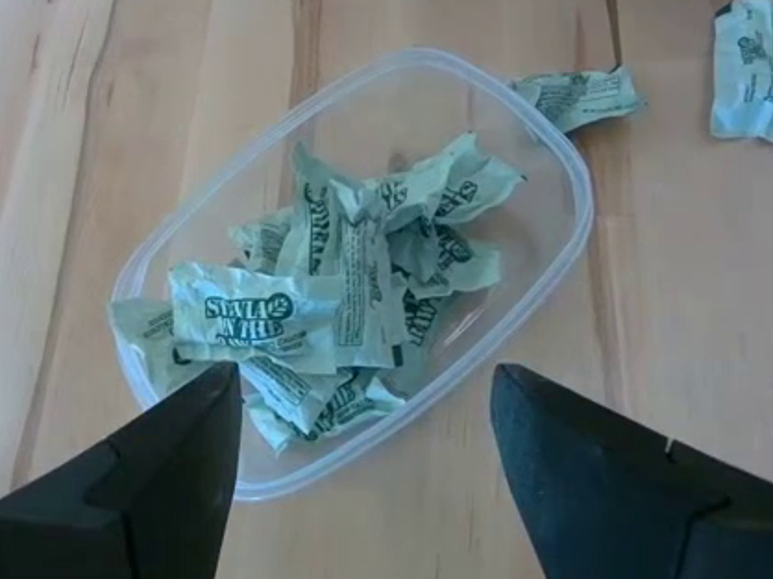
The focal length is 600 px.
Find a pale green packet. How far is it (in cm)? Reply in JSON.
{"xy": [248, 315], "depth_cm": 17.3}
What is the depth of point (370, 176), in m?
0.23
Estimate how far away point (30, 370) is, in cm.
24.1
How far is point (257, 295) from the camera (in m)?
0.17
